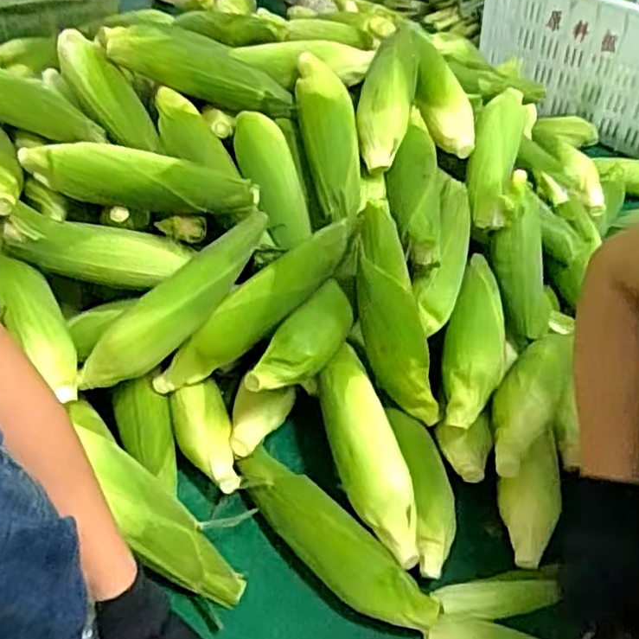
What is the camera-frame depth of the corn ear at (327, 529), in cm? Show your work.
Opposite edges: (247, 457), (422, 633)
Physical size across the line of sight ~ 25.0 cm
Size in pixels = sqrt((422 - 247)**2 + (633 - 457)**2) = 248 px
Focal length ~ 670 px
Distance = focal length * physical size / size in pixels = 670 * 25.0 / 248 = 67.5 cm
